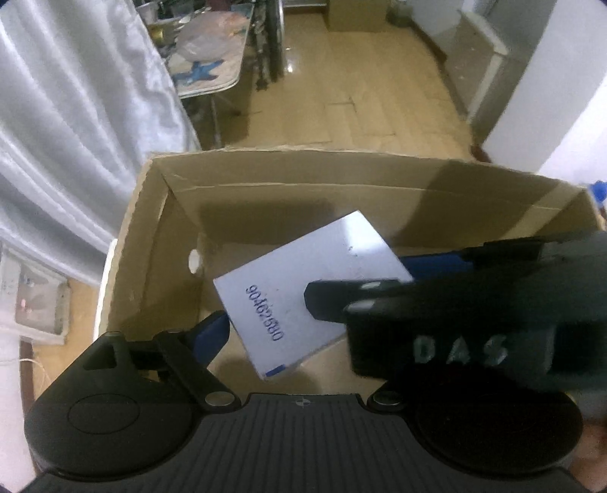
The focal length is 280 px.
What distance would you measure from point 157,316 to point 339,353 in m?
0.12

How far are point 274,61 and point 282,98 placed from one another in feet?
0.58

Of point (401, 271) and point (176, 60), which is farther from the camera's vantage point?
point (176, 60)

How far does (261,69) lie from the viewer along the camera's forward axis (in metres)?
1.07

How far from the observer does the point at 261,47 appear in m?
0.98

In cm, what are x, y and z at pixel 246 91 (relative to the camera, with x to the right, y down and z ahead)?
(-27.2, -69.7, 111.5)

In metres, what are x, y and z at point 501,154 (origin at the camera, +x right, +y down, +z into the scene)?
(0.687, -0.322, 0.785)

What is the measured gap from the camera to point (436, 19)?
1.12 m

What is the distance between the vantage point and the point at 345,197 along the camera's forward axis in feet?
0.51

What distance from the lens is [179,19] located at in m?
0.52

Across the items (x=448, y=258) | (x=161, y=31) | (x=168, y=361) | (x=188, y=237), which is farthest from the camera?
(x=161, y=31)

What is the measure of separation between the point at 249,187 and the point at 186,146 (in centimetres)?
48.0

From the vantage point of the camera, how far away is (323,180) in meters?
0.14

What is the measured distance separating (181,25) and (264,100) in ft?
1.96

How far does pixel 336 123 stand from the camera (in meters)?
1.02

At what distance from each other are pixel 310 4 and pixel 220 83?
1.64 metres

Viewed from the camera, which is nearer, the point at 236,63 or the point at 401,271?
the point at 401,271

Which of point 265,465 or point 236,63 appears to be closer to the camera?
point 265,465

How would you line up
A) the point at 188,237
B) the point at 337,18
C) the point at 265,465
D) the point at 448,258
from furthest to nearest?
the point at 337,18 > the point at 188,237 > the point at 448,258 > the point at 265,465

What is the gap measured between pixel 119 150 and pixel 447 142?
1108 millimetres

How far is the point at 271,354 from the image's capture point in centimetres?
11.5

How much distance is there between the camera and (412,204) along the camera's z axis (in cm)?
15.9

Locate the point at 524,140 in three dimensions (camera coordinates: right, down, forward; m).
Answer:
(0.689, -0.334, 0.646)
